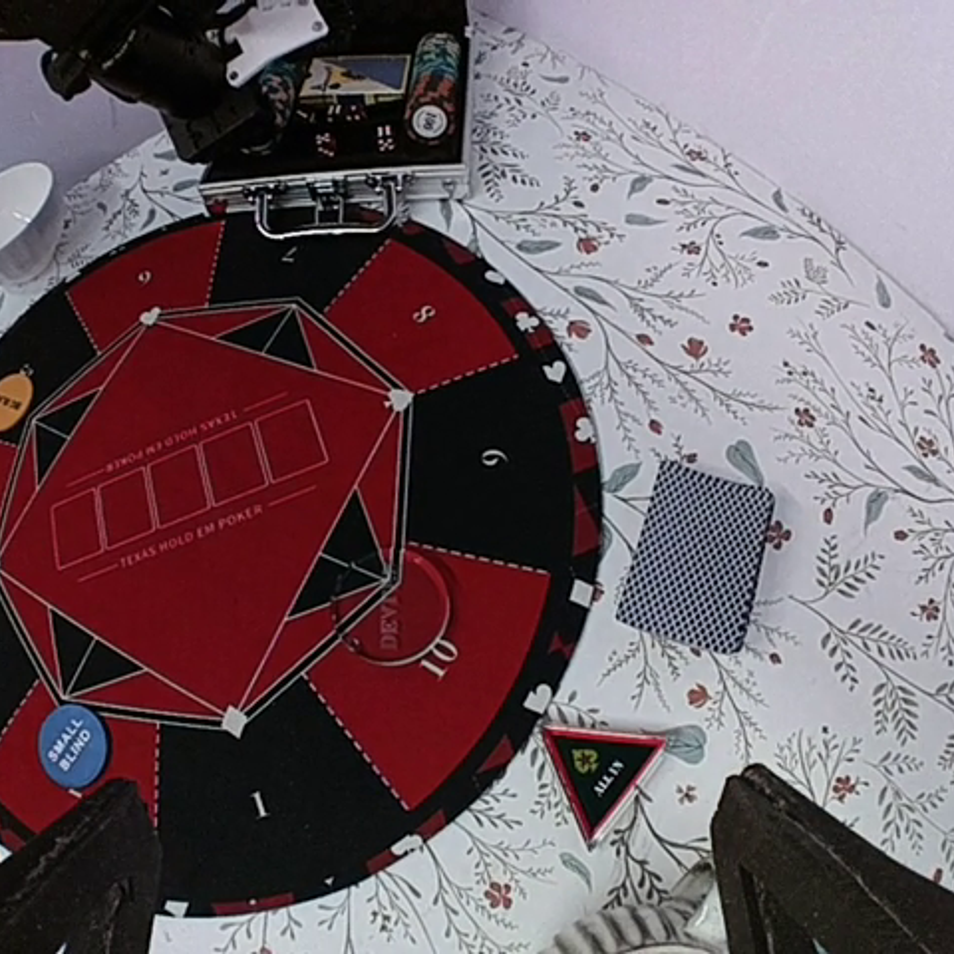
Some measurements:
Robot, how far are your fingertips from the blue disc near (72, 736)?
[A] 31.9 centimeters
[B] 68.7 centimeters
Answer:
A
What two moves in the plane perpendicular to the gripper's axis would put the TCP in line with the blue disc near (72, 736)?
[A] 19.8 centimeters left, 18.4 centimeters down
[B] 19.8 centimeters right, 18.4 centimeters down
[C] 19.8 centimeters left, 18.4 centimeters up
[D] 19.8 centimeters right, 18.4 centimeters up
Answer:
A
